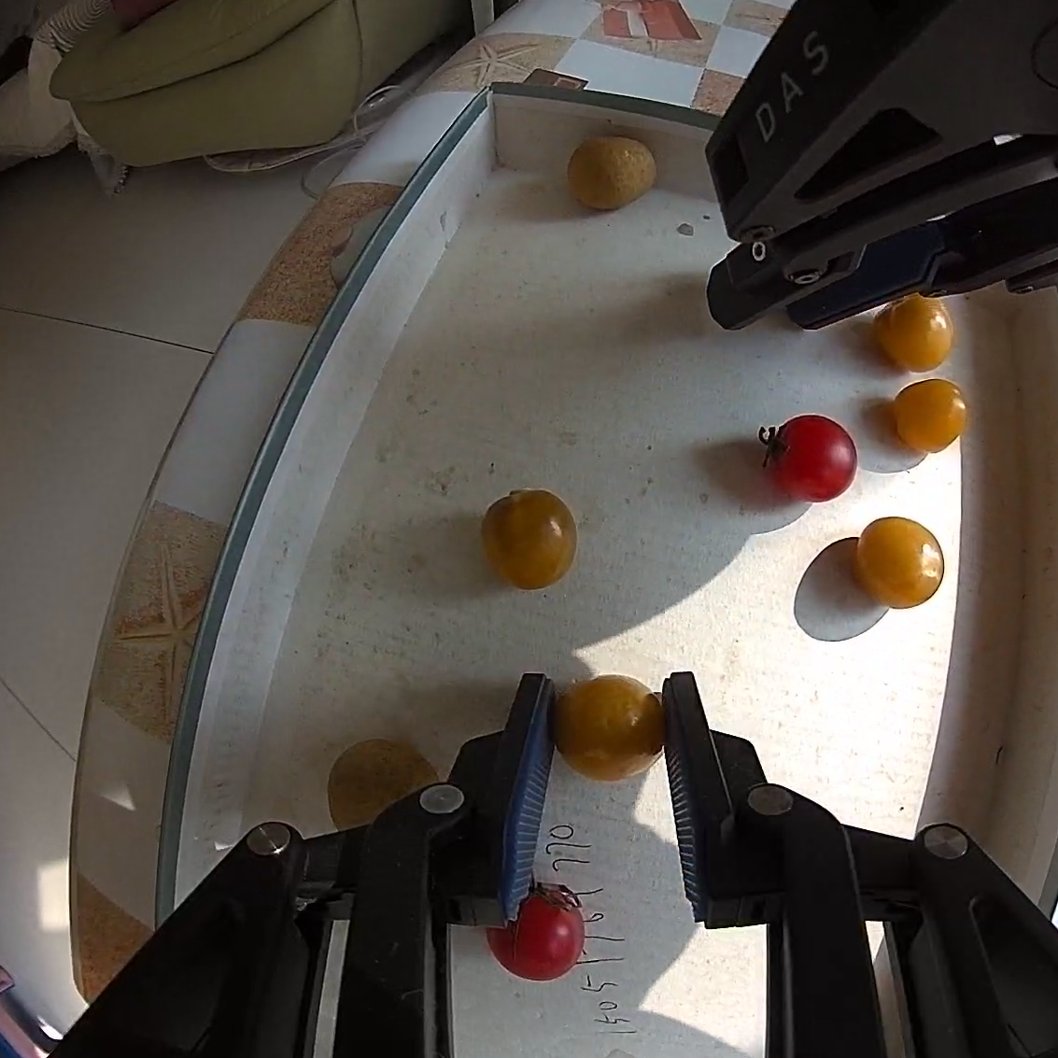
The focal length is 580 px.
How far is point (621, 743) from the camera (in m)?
0.107
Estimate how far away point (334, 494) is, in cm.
14.1
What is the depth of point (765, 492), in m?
0.145
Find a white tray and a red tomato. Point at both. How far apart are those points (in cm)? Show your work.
White tray: at (509, 335), depth ≈ 15.5 cm
Red tomato: at (810, 454), depth ≈ 12.9 cm
Offset across the image ≈ 8.5 cm
Depth offset = 15.5 − 12.9 = 2.6 cm
Distance = √(offset across the image² + depth offset²) = √(8.5² + 2.6²) = 8.9 cm
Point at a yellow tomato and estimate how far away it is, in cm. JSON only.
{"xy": [897, 558], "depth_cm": 12.5}
